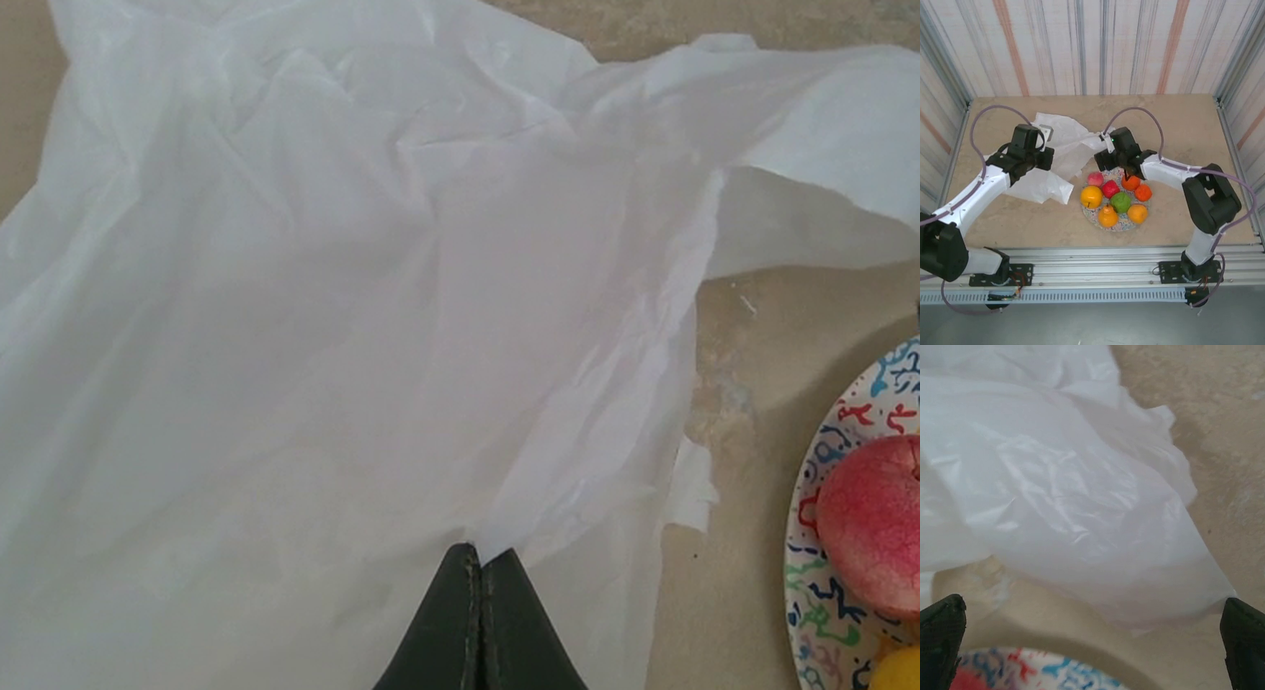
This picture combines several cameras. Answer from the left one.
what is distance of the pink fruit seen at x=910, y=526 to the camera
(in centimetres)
19.8 cm
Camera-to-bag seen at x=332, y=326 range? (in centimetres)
27.4 cm
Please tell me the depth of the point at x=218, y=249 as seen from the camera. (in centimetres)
28.0 cm
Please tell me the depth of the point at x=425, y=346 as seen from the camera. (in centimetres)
27.0 cm
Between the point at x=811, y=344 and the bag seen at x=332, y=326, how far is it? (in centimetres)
21.2 cm
